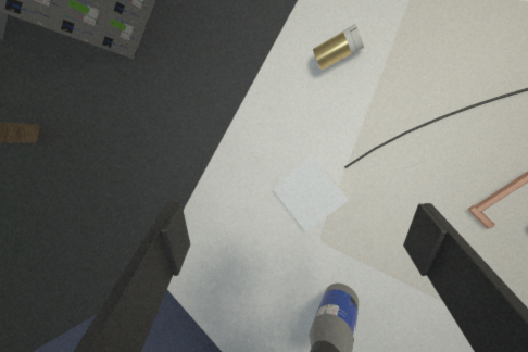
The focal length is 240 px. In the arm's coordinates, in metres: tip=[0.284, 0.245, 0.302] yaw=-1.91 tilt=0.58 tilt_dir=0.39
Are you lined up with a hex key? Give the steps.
Hex key: at (499, 197)
Spot straight below the gripper: (355, 172)
Error right in the picture ≈ 0.133 m
Error up in the picture ≈ -0.017 m
Picture right, in the arm's axes = (cos(yaw), sin(yaw)) = (cos(-1.91), sin(-1.91)) = (-0.333, -0.943)
Picture up, in the arm's axes = (-sin(yaw), cos(yaw)) = (0.943, -0.333)
Move = error right × picture right + error up × picture up = 0.133 × (-0.333, -0.943) + (-0.017) × (0.943, -0.333) = (-0.060, -0.120) m
Target = tip + move = (0.284, 0.245) + (-0.060, -0.120) = (0.224, 0.125) m
Length of the move = √((-0.060)² + (-0.120)²) = 0.134 m
Lined up (within 0.02 m)? 0.134 ≥ 0.02, so no
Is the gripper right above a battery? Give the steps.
Battery: at (338, 47)
Spot straight below the gripper: (355, 172)
Error right in the picture ≈ -0.019 m
Error up in the picture ≈ 0.136 m
Picture right, in the arm's axes = (cos(yaw), sin(yaw)) = (cos(-1.91), sin(-1.91)) = (-0.333, -0.943)
Picture up, in the arm's axes = (-sin(yaw), cos(yaw)) = (0.943, -0.333)
Move = error right × picture right + error up × picture up = -0.019 × (-0.333, -0.943) + 0.136 × (0.943, -0.333) = (0.135, -0.027) m
Target = tip + move = (0.284, 0.245) + (0.135, -0.027) = (0.419, 0.218) m
Length of the move = √(0.135² + (-0.027)²) = 0.138 m
Lined up (within 0.02 m)? 0.138 ≥ 0.02, so no
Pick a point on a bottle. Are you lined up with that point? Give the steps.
Bottle: at (332, 331)
Spot straight below the gripper: (355, 172)
Error right in the picture ≈ -0.008 m
Error up in the picture ≈ -0.145 m
Picture right, in the arm's axes = (cos(yaw), sin(yaw)) = (cos(-1.91), sin(-1.91)) = (-0.333, -0.943)
Picture up, in the arm's axes = (-sin(yaw), cos(yaw)) = (0.943, -0.333)
Move = error right × picture right + error up × picture up = -0.008 × (-0.333, -0.943) + (-0.145) × (0.943, -0.333) = (-0.134, 0.056) m
Target = tip + move = (0.284, 0.245) + (-0.134, 0.056) = (0.150, 0.301) m
Length of the move = √((-0.134)² + 0.056²) = 0.145 m
Lined up (within 0.02 m)? 0.145 ≥ 0.02, so no
